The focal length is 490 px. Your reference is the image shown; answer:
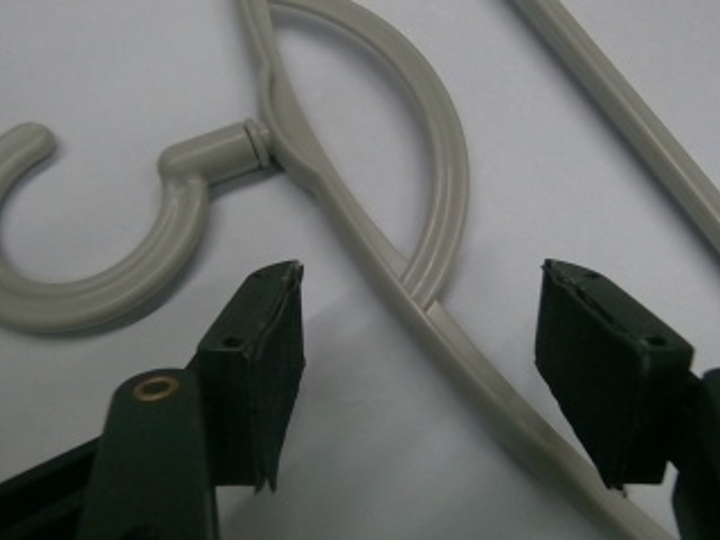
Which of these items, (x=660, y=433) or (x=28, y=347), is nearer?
(x=660, y=433)

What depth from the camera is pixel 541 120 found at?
0.150 metres

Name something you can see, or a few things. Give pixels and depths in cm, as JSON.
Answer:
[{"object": "bar", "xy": [457, 347], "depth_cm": 11.6}]

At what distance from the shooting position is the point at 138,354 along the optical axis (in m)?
0.117

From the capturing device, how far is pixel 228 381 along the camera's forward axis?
0.067 meters

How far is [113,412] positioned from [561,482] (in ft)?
0.303

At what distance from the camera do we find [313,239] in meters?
0.131

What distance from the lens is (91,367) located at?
0.379ft

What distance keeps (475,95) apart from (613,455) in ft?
0.379

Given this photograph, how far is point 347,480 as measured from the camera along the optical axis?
0.352ft

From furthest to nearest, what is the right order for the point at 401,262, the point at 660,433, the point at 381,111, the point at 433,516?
the point at 381,111
the point at 401,262
the point at 433,516
the point at 660,433

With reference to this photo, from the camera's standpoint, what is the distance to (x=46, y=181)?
0.136 metres

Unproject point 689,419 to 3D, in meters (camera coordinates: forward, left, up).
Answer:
(0.065, -0.045, -0.021)

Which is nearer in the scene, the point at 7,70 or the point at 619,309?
the point at 619,309

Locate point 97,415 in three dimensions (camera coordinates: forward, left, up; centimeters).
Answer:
(11.1, 5.9, -3.3)

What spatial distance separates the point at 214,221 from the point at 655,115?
0.135 meters

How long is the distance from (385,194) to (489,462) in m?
0.074

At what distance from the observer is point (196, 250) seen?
12.8 centimetres
